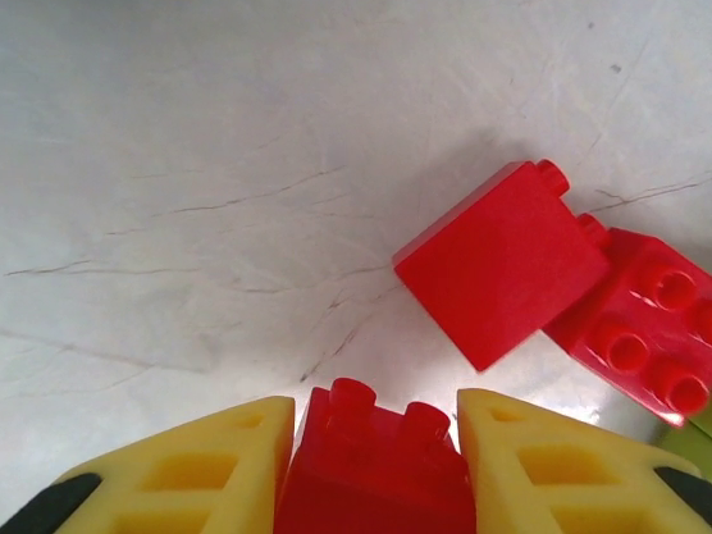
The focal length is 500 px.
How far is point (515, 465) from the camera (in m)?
0.06
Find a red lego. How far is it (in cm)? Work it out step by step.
Location: (509, 259)
Edges: (434, 318), (569, 210)
Apparent size = sqrt((569 - 434)^2 + (318 - 210)^2) = 173 px
Physical size ≈ 3.8 cm
Distance = focal length * physical size / apparent size = 500 * 3.8 / 173 = 11.0 cm
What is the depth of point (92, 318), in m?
0.13
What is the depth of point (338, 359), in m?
0.13
